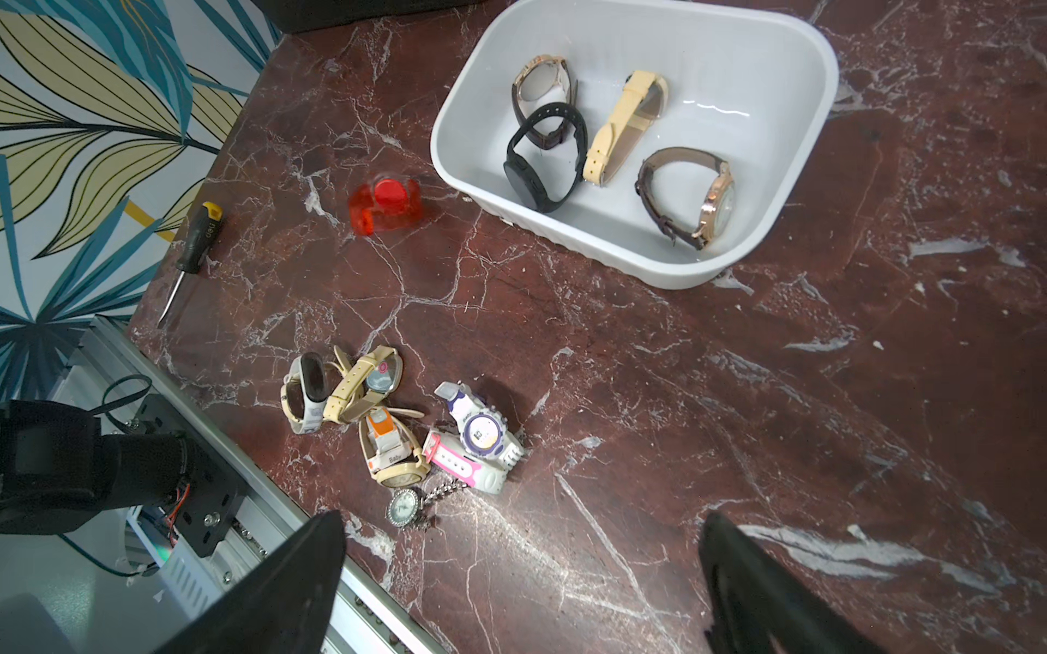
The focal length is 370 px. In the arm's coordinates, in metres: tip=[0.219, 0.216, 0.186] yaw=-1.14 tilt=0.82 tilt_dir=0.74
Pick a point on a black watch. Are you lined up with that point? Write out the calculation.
Black watch: at (529, 187)
Spot straight below the gripper: (596, 479)
Offset right in the image ≈ -0.032 m
Offset up in the image ≈ 0.195 m
Image right, in the arm's axes = (cos(yaw), sin(yaw)) = (cos(-1.14), sin(-1.14)) = (0.418, -0.909)
Image up, in the arm's axes = (-sin(yaw), cos(yaw)) = (0.909, 0.418)
Move = offset right * image right + offset up * image up = -0.032 * (0.418, -0.909) + 0.195 * (0.909, 0.418) = (0.164, 0.111) m
Target = tip + move = (0.219, 0.216) + (0.164, 0.111) = (0.383, 0.327) m
Distance to move = sqrt(0.164^2 + 0.111^2) = 0.198 m
Lined up (within 0.02 m)? 0.198 >= 0.02, so no
